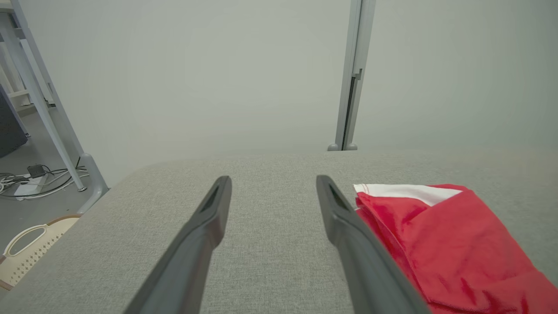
Does the spot at x=396, y=45 lie beyond 500 mm of the camera? Yes or no? Answer: yes
Next, the distance between the spot at x=488, y=236 and the spot at x=500, y=152. Use millimetres. Leave out the unit. Answer: 415
Estimate the camera's range to the spot at x=268, y=70. Use millimetres. Leave out the unit. Answer: 696
